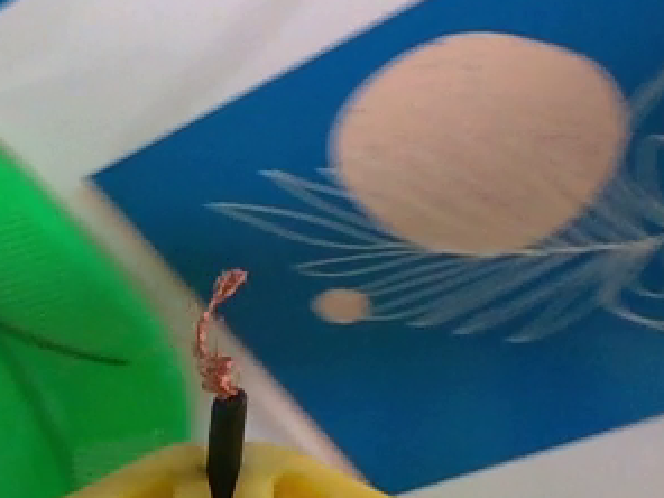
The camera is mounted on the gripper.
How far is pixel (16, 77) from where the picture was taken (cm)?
Approximately 51.6 centimetres.
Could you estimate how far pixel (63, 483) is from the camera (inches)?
Approximately 24.3 inches.
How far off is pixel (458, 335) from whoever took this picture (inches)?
Approximately 26.5 inches.
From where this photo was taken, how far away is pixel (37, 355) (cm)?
Approximately 62.4 centimetres.
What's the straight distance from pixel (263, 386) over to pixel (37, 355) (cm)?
Approximately 18.2 centimetres.
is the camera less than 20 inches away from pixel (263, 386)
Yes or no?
No.
